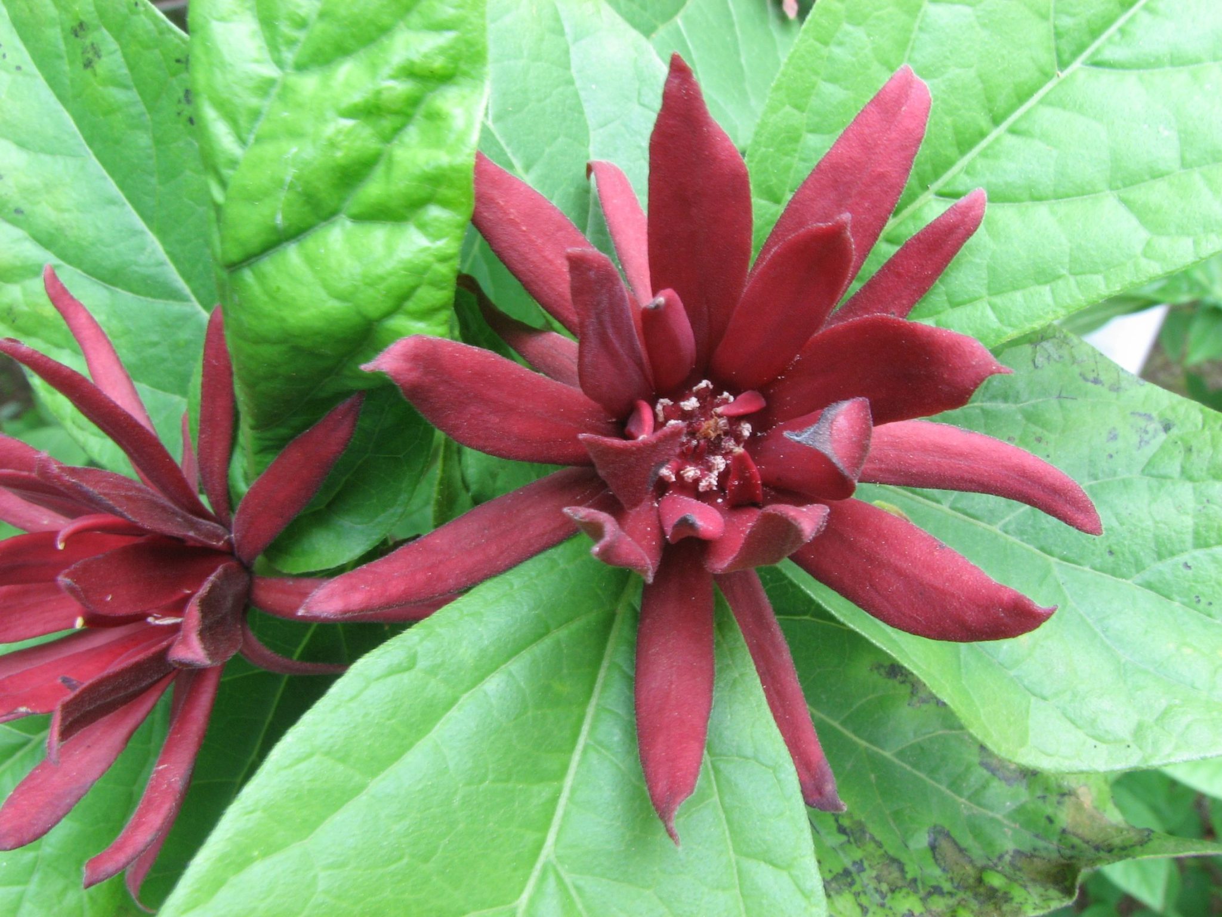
If I'm looking through this camera, how far away is the dark red flower at (720,417)?

~9.2 centimetres.

how far away is the pointed red petal at (698,211) from the camera in this shot

~8.9 centimetres.

camera to the spot at pixel (117,575) distance pls

~9.0 centimetres.

the depth at the spot at pixel (19,685)?

~9.3 centimetres.

Is distance camera to the flower center at (703,436) smaller than 5 centimetres? (Y/N)

N.

I'd like the distance from the camera to the spot at pixel (261,510).

~9.5 centimetres.

Range to the spot at pixel (1000,619)?

~8.0 centimetres.

